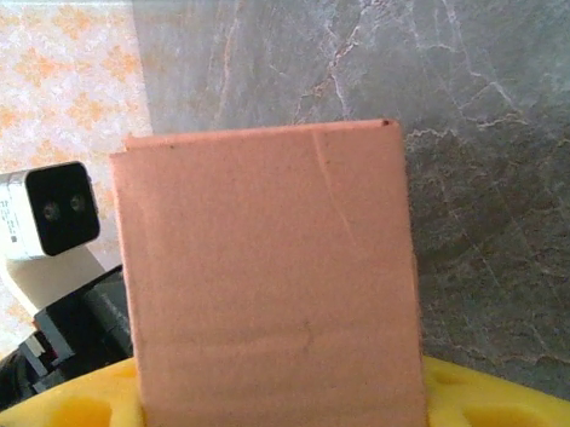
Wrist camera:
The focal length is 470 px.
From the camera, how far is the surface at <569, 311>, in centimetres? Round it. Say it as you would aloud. eleven centimetres
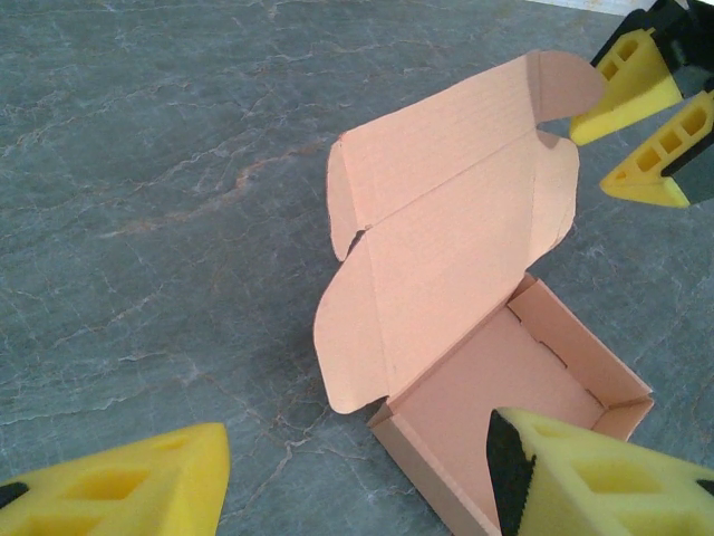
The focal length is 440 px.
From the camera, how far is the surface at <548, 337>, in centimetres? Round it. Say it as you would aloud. thirty-two centimetres
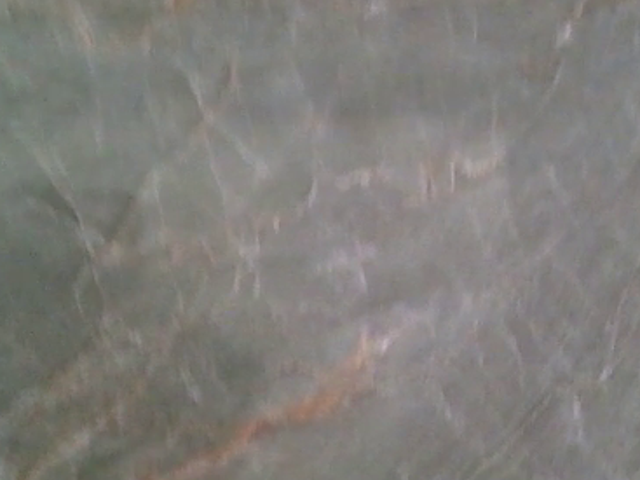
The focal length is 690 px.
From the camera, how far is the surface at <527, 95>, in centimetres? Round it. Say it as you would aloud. seventeen centimetres
